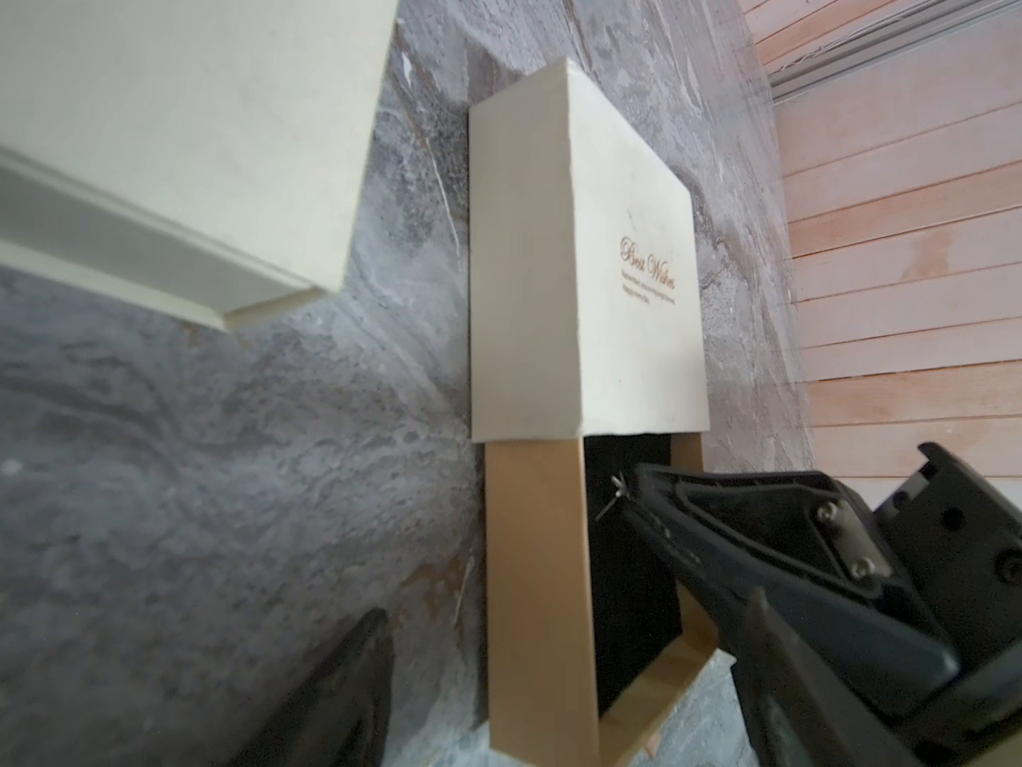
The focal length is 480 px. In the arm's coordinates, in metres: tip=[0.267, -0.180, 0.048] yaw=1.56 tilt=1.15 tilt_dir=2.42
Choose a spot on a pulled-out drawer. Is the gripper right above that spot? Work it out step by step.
Pulled-out drawer: at (539, 580)
Spot straight below the gripper: (448, 603)
Error right in the image ≈ 0.008 m
Error up in the image ≈ 0.005 m
Image right, in the arm's axes = (cos(yaw), sin(yaw)) = (cos(1.56), sin(1.56)) = (0.011, 1.000)
Image up, in the arm's axes = (-sin(yaw), cos(yaw)) = (-1.000, 0.011)
Move = error right × image right + error up × image up = 0.008 × (0.011, 1.000) + 0.005 × (-1.000, 0.011) = (-0.005, 0.008) m
New position = tip + move = (0.267, -0.180) + (-0.005, 0.008) = (0.262, -0.172) m
Distance to move = √((-0.005)² + 0.008²) = 0.009 m
Lined up (within 0.02 m)? 0.009 < 0.02, so yes
